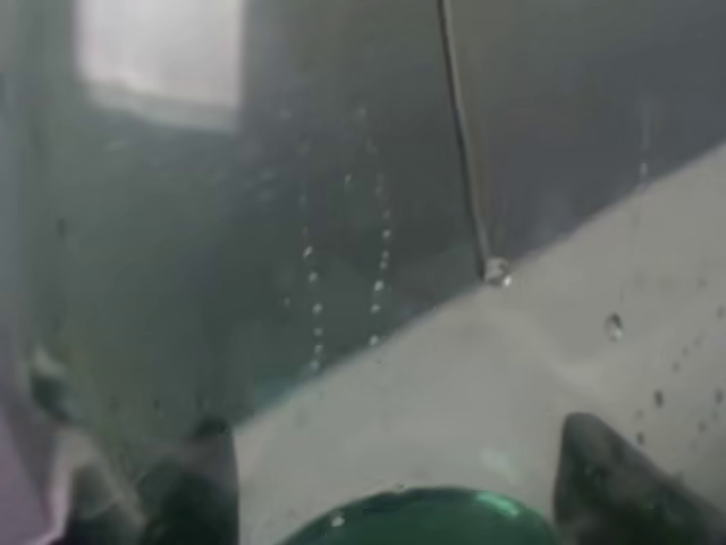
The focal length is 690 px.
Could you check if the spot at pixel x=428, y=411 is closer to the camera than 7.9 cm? No
